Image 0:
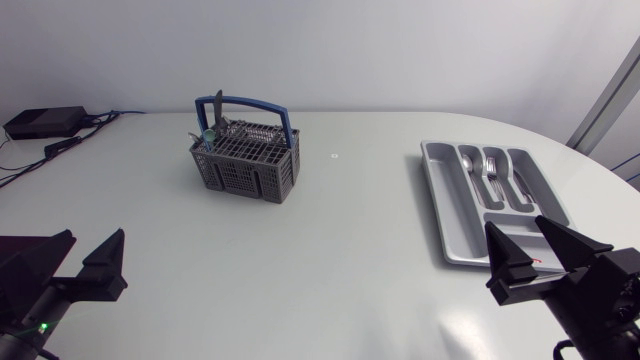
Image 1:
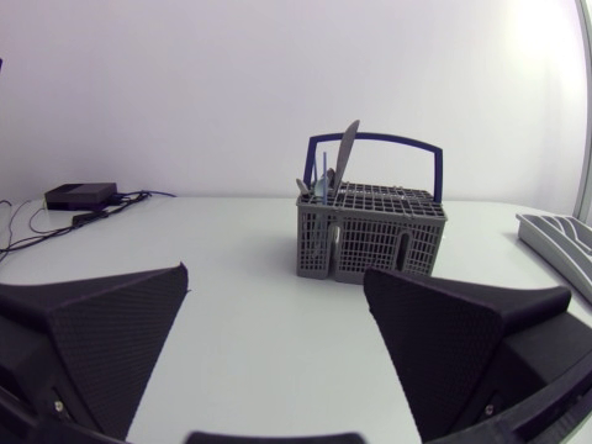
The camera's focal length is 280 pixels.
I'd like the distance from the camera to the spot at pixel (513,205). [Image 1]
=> 0.802 m
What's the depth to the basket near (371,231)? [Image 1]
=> 0.377 m
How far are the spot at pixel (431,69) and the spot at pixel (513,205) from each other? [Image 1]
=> 0.572 m
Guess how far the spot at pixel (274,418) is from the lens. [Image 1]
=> 0.207 m
